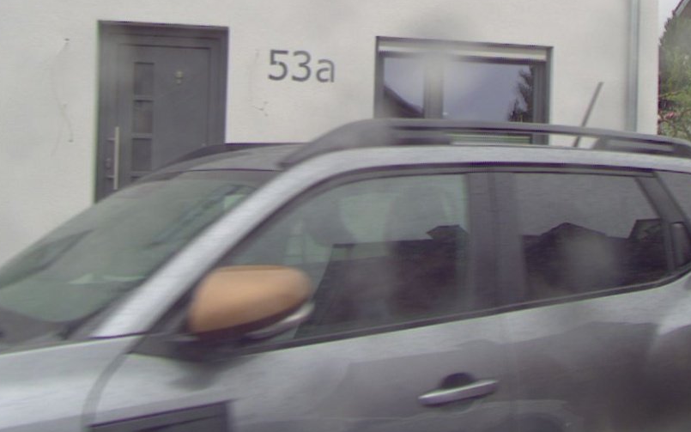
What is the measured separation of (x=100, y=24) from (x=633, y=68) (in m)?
4.67

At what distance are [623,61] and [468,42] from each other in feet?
4.53

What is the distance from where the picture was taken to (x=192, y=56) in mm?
7141

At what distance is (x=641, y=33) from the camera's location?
295 inches

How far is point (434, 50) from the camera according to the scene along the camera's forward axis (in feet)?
24.0

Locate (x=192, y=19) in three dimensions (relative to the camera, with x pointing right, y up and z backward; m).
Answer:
(-1.27, 1.58, -6.96)

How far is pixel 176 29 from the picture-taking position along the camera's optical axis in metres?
7.11

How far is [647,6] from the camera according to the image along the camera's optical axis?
7.50 metres

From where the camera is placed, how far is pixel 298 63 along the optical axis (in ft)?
23.4

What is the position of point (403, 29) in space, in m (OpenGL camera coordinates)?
(0.49, 1.55, -7.21)

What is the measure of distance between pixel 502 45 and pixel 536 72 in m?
0.38

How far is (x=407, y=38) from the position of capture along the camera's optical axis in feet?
23.9

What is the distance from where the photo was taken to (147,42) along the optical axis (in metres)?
7.12

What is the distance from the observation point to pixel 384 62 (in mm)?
7243

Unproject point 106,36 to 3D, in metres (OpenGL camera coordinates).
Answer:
(-2.00, 1.45, -7.02)
